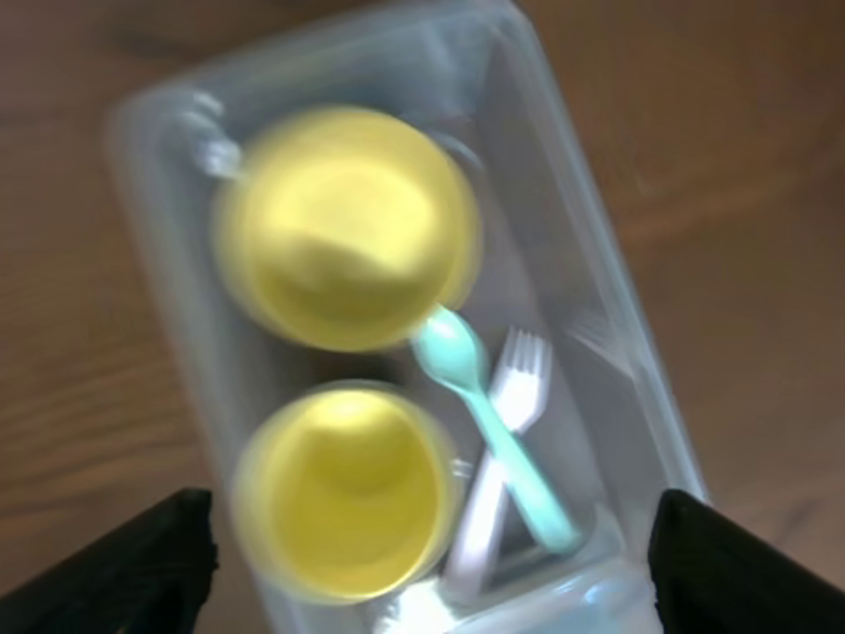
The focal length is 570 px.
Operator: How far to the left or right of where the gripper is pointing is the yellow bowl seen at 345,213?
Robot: 1.6 inches to the left
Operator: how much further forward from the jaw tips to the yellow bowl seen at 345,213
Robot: roughly 9.2 inches
